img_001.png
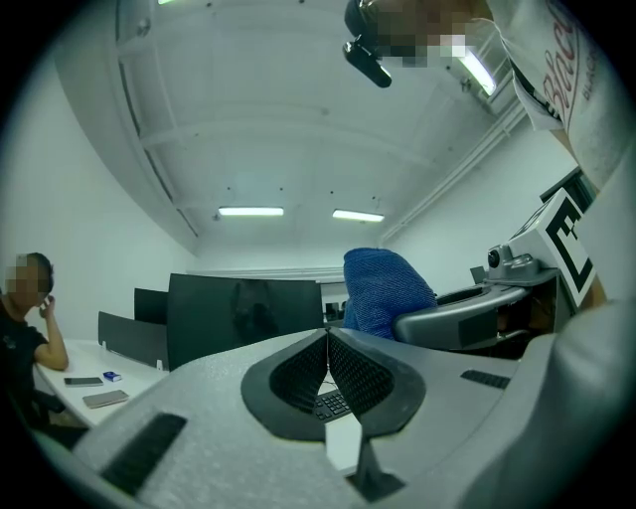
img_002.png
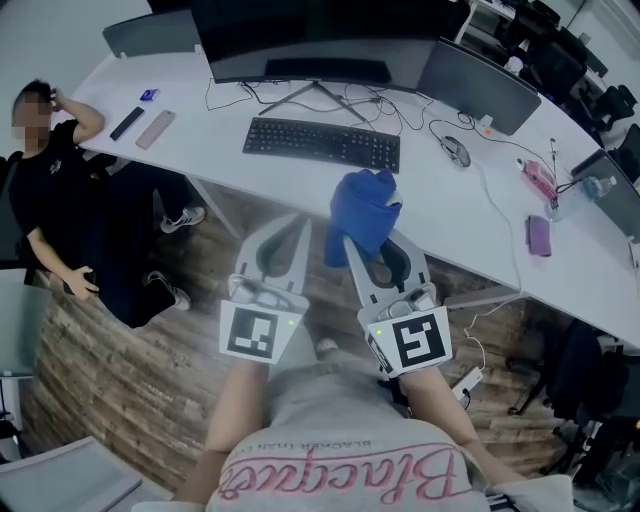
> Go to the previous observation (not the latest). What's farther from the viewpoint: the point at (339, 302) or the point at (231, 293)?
The point at (339, 302) is deeper.
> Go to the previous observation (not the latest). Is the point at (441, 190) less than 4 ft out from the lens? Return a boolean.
false
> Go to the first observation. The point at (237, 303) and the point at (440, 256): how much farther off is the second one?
It's 6.9 ft deeper.
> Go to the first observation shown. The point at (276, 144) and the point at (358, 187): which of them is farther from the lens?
The point at (358, 187) is deeper.
